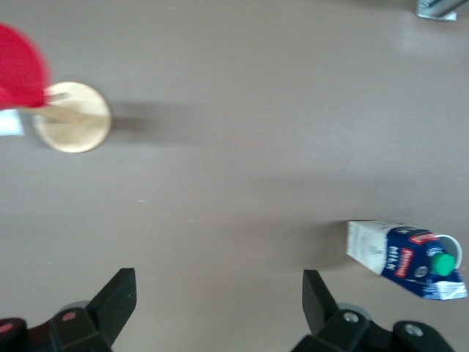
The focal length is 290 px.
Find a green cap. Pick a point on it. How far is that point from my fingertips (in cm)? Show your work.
Where the fingertips would meet: at (218, 286), depth ≈ 16.4 cm
Green cap: at (443, 262), depth ≈ 39.4 cm
Forward = object depth − fingertip depth = 39.4 − 16.4 = 23.0 cm
Right of the fingertips ≈ 30.0 cm
Down from the fingertips ≈ 5.4 cm
Straight-line distance = √(forward² + right² + down²) = √(23.0² + 30.0² + 5.4²) = 38.2 cm
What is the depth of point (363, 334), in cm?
9.7
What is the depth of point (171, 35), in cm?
51.2
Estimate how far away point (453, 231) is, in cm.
61.1
